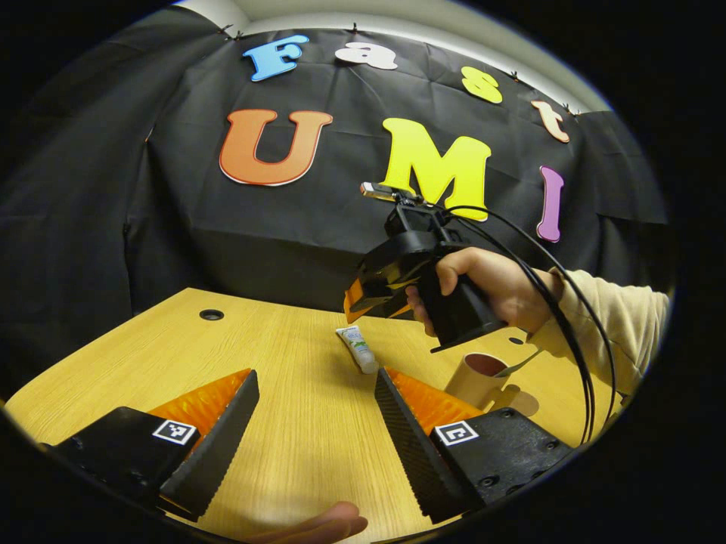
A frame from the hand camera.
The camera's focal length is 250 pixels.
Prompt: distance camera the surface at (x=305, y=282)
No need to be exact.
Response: 23 inches

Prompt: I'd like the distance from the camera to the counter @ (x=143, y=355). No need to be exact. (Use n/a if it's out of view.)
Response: 8 inches

